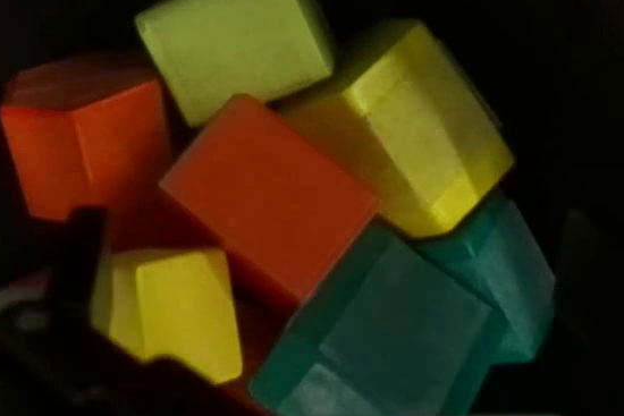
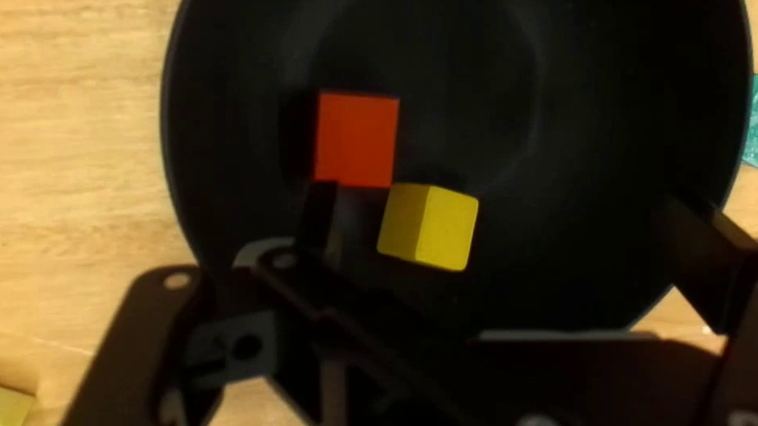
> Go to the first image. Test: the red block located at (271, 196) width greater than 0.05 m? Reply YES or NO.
NO.
